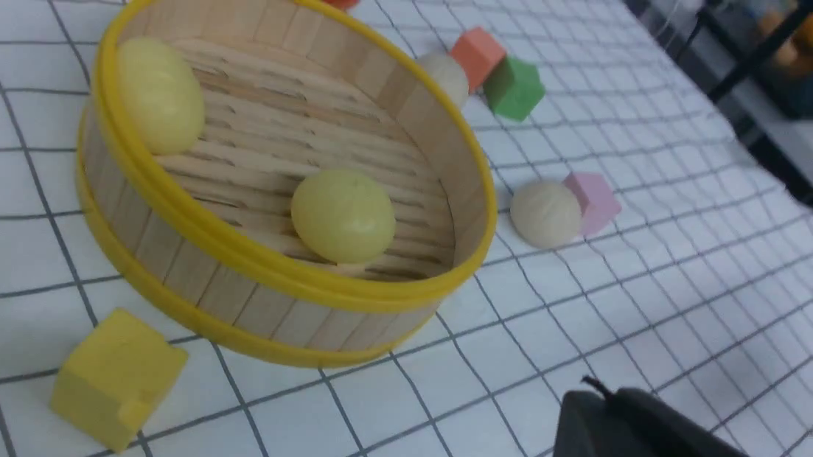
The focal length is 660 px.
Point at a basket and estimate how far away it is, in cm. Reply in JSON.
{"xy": [201, 273], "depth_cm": 28.6}
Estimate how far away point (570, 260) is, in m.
0.496
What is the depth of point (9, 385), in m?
0.259
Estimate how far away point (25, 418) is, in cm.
25.5
